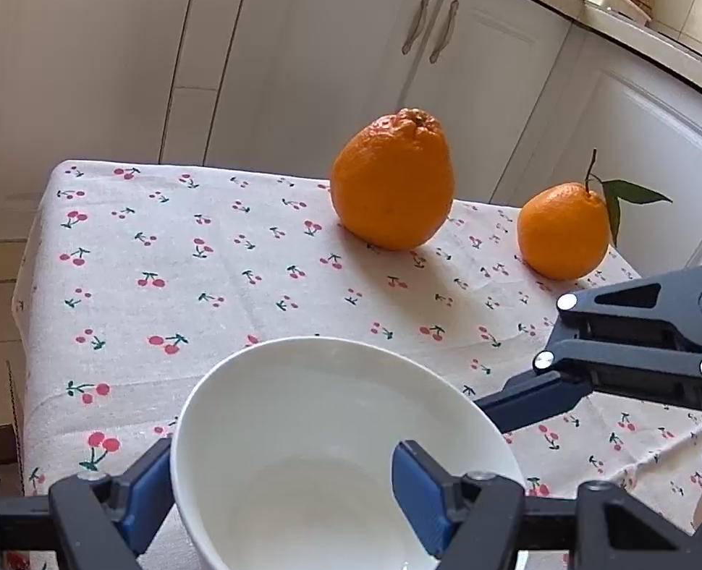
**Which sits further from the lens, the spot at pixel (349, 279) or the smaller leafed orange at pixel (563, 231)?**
smaller leafed orange at pixel (563, 231)

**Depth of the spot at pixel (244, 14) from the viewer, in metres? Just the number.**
0.830

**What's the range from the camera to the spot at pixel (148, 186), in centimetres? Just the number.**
32.5

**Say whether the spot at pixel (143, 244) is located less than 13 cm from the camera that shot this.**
no

